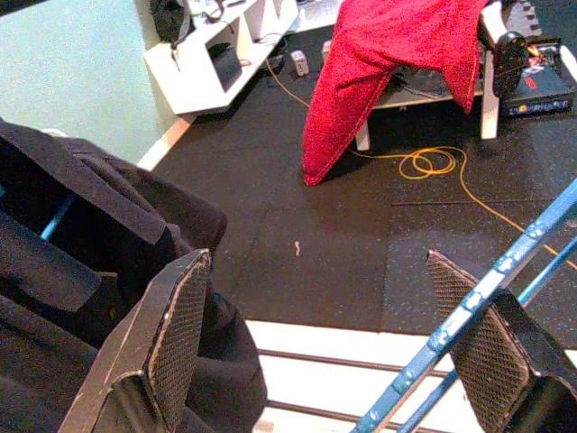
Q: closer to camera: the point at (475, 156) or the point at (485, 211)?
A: point at (485, 211)
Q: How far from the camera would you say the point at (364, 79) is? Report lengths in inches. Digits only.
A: 42.0
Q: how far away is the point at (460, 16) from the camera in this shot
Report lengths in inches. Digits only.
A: 38.2
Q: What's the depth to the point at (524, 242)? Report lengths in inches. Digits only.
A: 4.2
